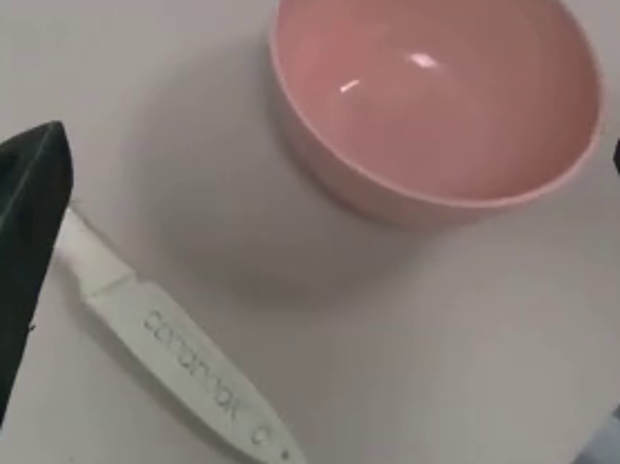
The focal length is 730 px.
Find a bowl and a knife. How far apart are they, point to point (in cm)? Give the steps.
Bowl: at (431, 70), depth: about 38.2 cm
Knife: at (130, 313), depth: about 29.9 cm
Gap across the image: about 17.8 cm
Depth gap = 38.2 - 29.9 = 8.3 cm
Straight-line distance = sqrt(gap across the image^2 + depth gap^2) = sqrt(17.8^2 + 8.3^2) = 19.6 cm
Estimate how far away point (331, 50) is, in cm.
36.0
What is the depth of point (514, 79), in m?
0.364
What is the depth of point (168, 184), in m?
0.343
